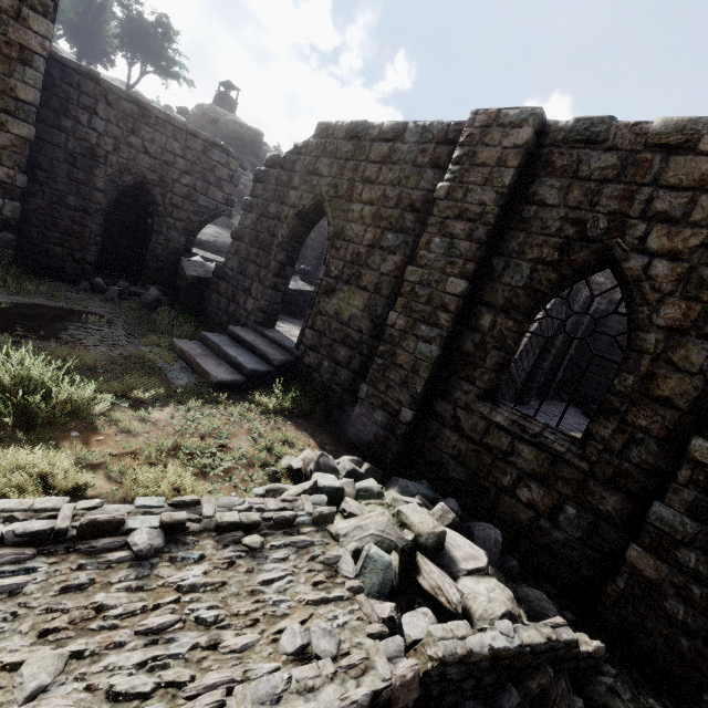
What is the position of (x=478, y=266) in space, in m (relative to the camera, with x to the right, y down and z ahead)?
(2.27, -1.60, 6.45)

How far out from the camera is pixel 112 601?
2557 mm

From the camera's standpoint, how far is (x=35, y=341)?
709 cm

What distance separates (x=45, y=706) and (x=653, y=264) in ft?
24.6

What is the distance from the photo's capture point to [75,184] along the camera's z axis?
435 inches

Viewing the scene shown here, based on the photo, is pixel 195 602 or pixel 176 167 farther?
pixel 176 167

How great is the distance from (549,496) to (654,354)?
8.63ft

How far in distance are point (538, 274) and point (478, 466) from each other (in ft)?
11.5

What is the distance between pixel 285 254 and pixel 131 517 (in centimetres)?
842

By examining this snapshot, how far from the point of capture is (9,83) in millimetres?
8719

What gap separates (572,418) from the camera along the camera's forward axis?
16.7 m

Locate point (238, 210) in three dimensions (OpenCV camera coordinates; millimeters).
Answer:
(-9123, -11306, 27938)

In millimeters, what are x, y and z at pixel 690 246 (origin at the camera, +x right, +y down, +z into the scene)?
(4631, -1483, 4867)

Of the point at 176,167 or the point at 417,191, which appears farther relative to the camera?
the point at 176,167

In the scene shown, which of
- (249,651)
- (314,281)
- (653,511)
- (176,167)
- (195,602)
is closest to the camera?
(249,651)

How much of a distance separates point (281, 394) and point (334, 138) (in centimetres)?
670

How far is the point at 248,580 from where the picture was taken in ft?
10.2

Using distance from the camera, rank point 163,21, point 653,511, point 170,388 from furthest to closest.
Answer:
point 163,21, point 170,388, point 653,511

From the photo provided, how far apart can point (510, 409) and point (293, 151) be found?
9.01 meters

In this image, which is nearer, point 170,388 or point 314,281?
point 170,388

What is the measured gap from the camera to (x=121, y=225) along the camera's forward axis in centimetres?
1475

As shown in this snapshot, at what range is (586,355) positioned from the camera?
73.3 feet

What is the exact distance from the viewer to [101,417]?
5.44 metres
